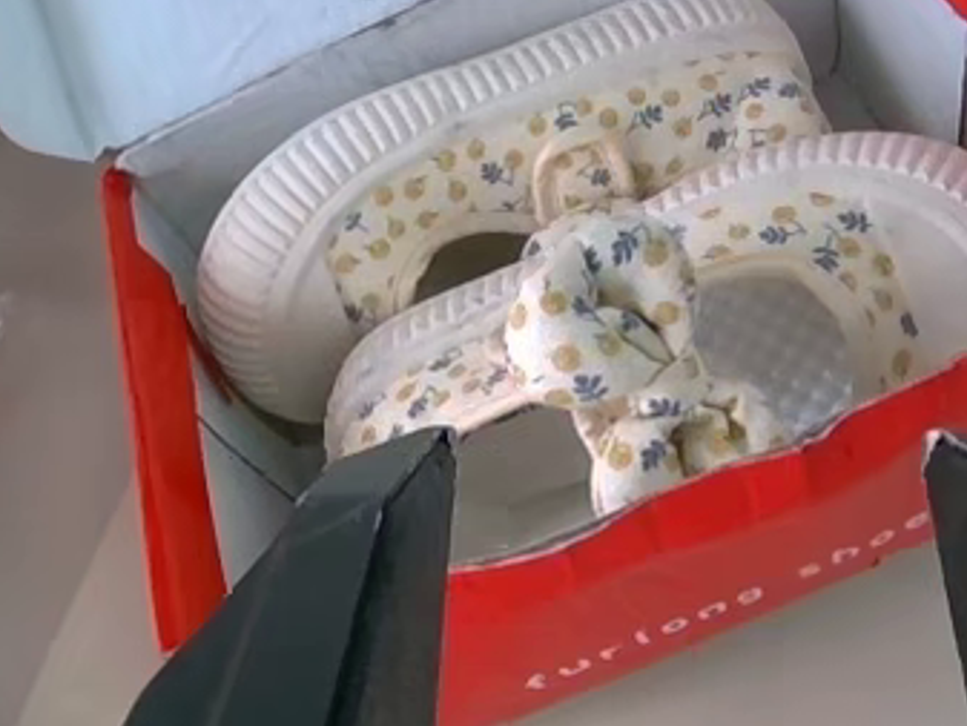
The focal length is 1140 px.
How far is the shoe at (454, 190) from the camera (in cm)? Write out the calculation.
Real span ≈ 15.5 cm
Opposite edges: (208, 331), (772, 11)
Span in pixels = √((772 − 208)² + (331 − 11)²) = 648 px
Distance = focal length × real span / span in pixels = 1140 × 15.5 / 648 = 27.3 cm
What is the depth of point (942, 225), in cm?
23.2
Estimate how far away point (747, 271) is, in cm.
23.5
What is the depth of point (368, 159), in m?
0.256
